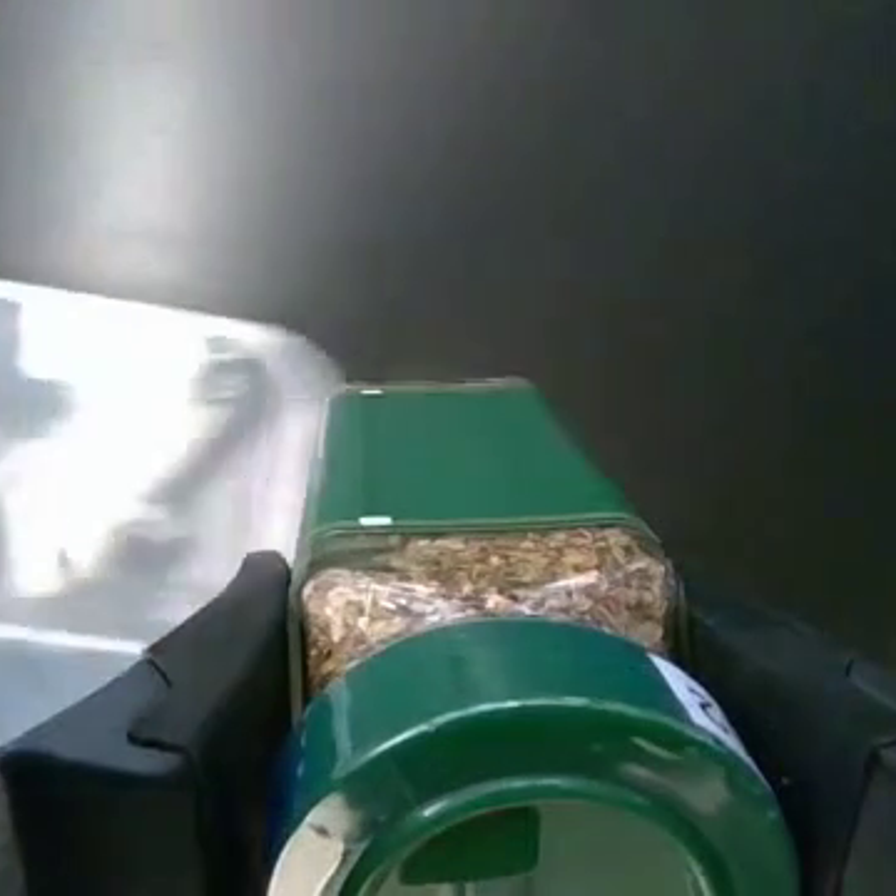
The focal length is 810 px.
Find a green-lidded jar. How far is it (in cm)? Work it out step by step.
Pixel: (521, 762)
Edge pixels: (289, 756), (747, 756)
Apparent span = 747 - 289 = 458 px
Physical span ≈ 3.8 cm
Depth = focal length * physical span / apparent span = 810 * 3.8 / 458 = 6.7 cm
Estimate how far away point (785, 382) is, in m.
0.28
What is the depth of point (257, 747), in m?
0.07
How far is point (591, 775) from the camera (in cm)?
6.4
